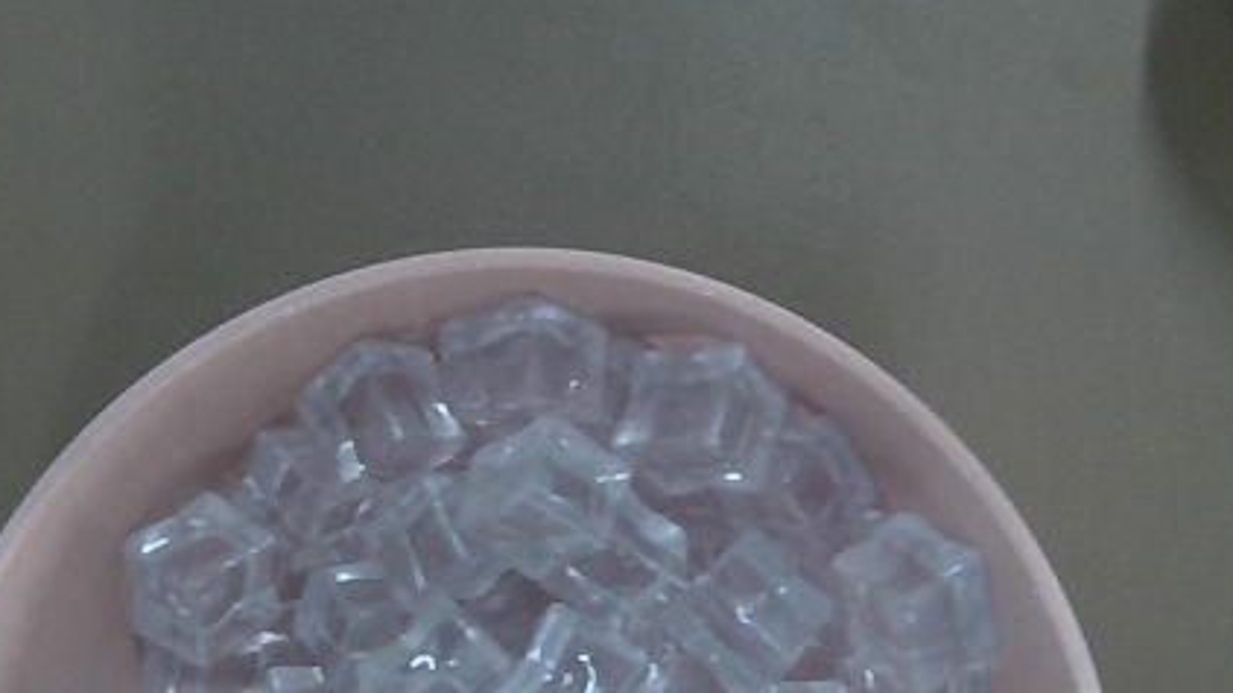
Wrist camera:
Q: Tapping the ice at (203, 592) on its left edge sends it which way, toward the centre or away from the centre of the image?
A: toward the centre
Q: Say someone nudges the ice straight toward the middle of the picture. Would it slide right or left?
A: right
